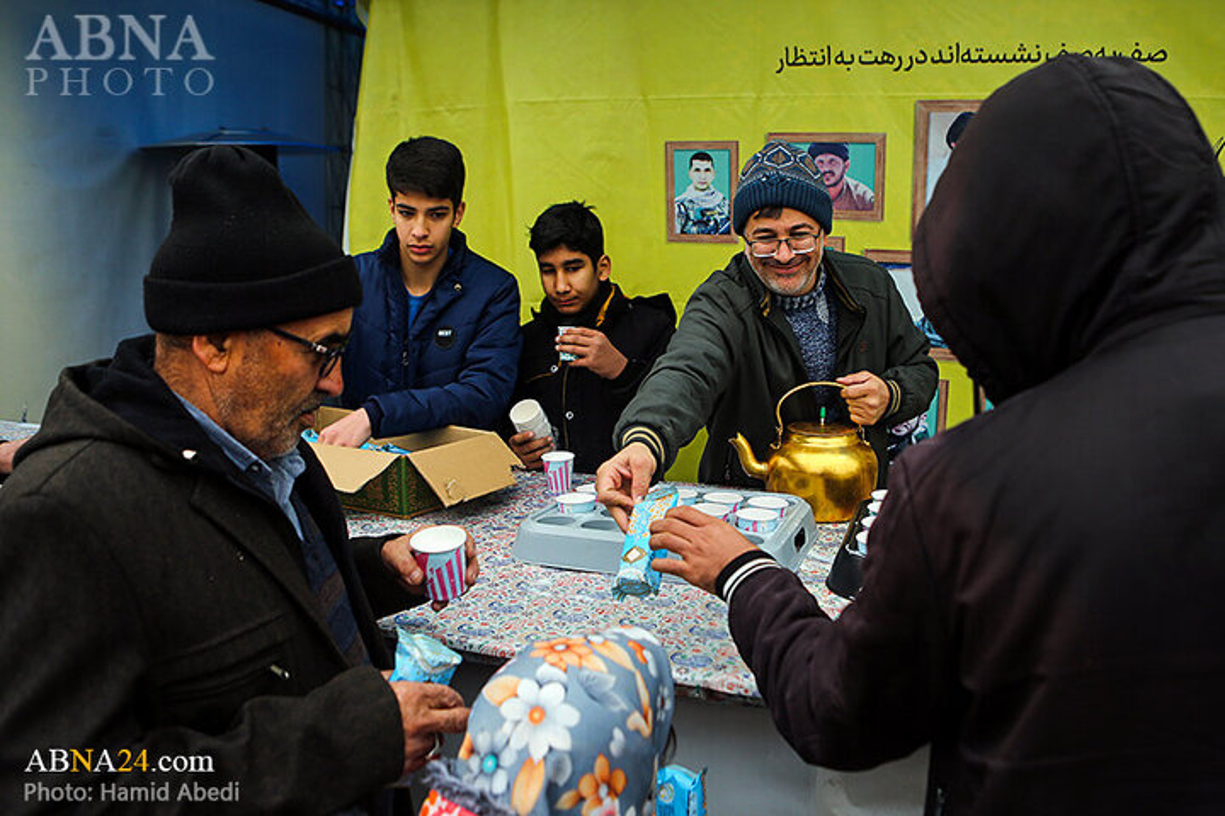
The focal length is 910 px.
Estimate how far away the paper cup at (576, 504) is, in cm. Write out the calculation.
Endpoints: (556, 504), (596, 499)
Physical size ≈ 11.2 cm
Size in pixels = √((596 - 556)² + (504 - 499)²) = 40 px
Depth = focal length × physical size / size in pixels = 910 × 11.2 / 40 = 254.8 cm
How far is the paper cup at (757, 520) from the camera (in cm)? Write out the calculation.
Endpoints: (735, 514), (779, 518)
Physical size ≈ 11.1 cm
Size in pixels = √((779 - 735)² + (518 - 514)²) = 44 px
Depth = focal length × physical size / size in pixels = 910 × 11.1 / 44 = 229.6 cm
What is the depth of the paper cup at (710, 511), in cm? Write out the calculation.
Endpoints: (690, 505), (728, 516)
Physical size ≈ 10.7 cm
Size in pixels = √((728 - 690)² + (516 - 505)²) = 40 px
Depth = focal length × physical size / size in pixels = 910 × 10.7 / 40 = 243.4 cm
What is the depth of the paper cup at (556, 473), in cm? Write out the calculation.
Endpoints: (557, 450), (557, 496)
Physical size ≈ 14.4 cm
Size in pixels = 496 - 450 = 46 px
Depth = focal length × physical size / size in pixels = 910 × 14.4 / 46 = 284.9 cm
